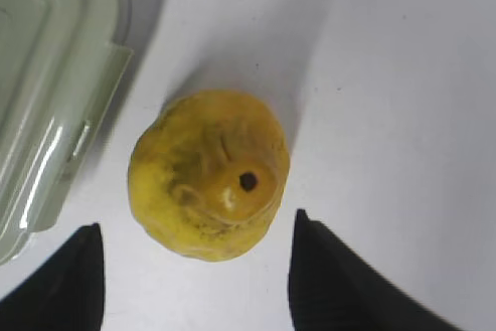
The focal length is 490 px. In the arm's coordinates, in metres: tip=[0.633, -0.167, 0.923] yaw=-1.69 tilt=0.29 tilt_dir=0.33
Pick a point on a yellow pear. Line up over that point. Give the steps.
Yellow pear: pixel (209, 168)
Going straight down, the gripper lands at: (209, 207)
Error right in the image: about 0.000 m
Error up in the image: about 0.012 m
Image right, in the arm's axes = (cos(yaw), sin(yaw)) = (cos(-1.69), sin(-1.69)) = (-0.119, -0.993)
Image up, in the arm's axes = (-sin(yaw), cos(yaw)) = (0.993, -0.119)
Move = error right * image right + error up * image up = 0.000 * (-0.119, -0.993) + 0.012 * (0.993, -0.119) = (0.012, -0.001) m
Target = tip + move = (0.633, -0.167) + (0.012, -0.001) = (0.645, -0.168) m
Length of the move = sqrt(0.012^2 + (-0.001)^2) = 0.012 m
Already lined up (within 0.02 m)? 0.012 < 0.02, so yes
